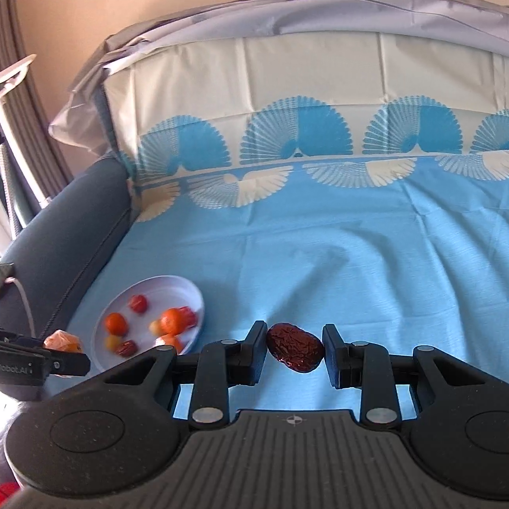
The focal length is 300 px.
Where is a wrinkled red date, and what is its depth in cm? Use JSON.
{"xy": [292, 345], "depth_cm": 12.5}
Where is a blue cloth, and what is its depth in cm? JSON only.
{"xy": [498, 275], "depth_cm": 35.3}
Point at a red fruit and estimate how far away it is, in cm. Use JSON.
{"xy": [139, 305], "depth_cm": 41.3}
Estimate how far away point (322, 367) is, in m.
0.314
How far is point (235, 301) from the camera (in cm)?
41.7
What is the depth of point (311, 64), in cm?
55.8
